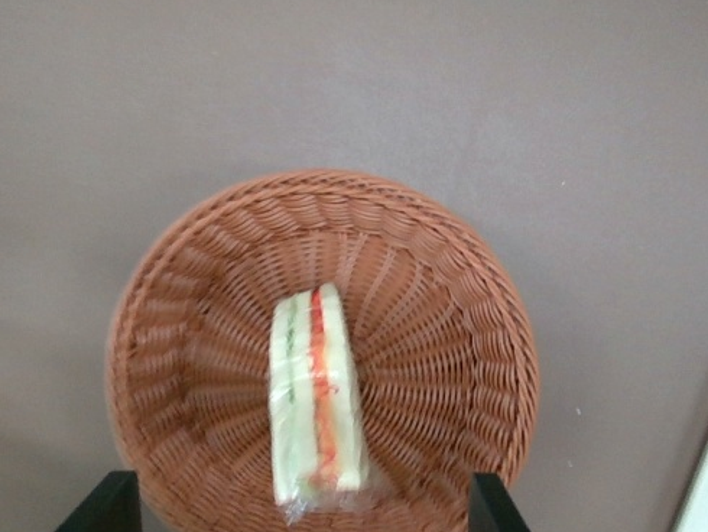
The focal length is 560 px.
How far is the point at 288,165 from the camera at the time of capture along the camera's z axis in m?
0.415

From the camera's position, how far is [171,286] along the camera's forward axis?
0.388 m

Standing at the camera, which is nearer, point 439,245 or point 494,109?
point 439,245

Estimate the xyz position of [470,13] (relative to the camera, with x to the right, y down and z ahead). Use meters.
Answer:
(0.081, -0.174, 0.399)

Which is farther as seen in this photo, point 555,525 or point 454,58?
point 555,525

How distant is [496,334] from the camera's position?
380 mm

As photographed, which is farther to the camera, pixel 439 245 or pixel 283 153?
pixel 283 153

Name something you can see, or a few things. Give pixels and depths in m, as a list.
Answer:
- basket (463, 294): 0.392 m
- sandwich (315, 399): 0.331 m

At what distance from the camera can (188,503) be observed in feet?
1.296

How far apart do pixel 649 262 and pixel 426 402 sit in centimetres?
19.2

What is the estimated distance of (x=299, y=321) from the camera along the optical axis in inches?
14.80

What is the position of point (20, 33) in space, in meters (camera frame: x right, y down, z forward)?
(-0.242, -0.168, 0.415)

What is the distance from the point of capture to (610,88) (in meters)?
0.399

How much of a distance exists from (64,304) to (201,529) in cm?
20.2

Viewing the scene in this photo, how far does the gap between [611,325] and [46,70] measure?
0.457 m

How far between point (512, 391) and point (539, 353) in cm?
5.7

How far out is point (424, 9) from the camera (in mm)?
400

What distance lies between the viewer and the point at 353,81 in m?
0.407
